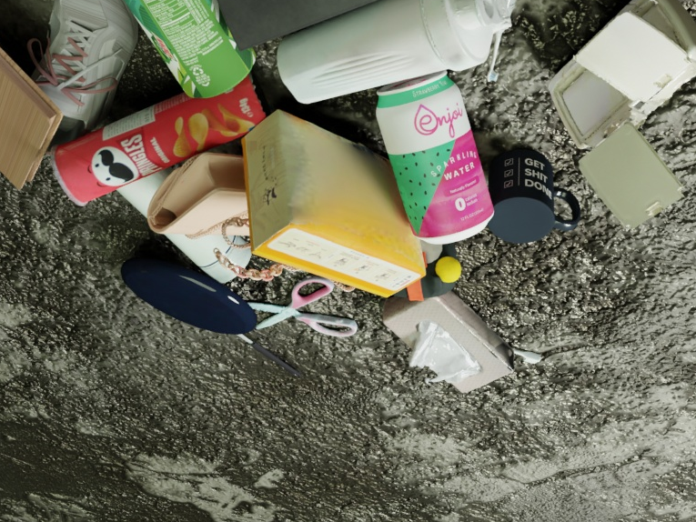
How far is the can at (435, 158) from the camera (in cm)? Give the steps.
Edge pixels: (411, 79), (458, 241)
Physical size parallel to the image plane ≈ 17.3 cm
Size in pixels = √((458 − 411)² + (241 − 79)²) = 169 px
Focal length ≈ 830 px
Depth = focal length × physical size / size in pixels = 830 × 17.3 / 169 = 85.0 cm
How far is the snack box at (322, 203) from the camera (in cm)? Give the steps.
Edge pixels: (244, 137), (425, 273)
Physical size parallel to the image plane ≈ 23.9 cm
Size in pixels = √((425 − 244)² + (273 − 137)²) = 226 px
Depth = focal length × physical size / size in pixels = 830 × 23.9 / 226 = 87.8 cm
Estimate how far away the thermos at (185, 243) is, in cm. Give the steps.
Edge pixels: (134, 182), (235, 277)
Physical size parallel to the image plane ≈ 17.2 cm
Size in pixels = √((235 − 134)² + (277 − 182)²) = 139 px
Depth = focal length × physical size / size in pixels = 830 × 17.2 / 139 = 102.7 cm
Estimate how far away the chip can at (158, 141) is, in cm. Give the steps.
Edge pixels: (56, 179), (256, 94)
Physical size parallel to the image plane ≈ 23.3 cm
Size in pixels = √((256 − 56)² + (179 − 94)²) = 217 px
Depth = focal length × physical size / size in pixels = 830 × 23.3 / 217 = 89.1 cm
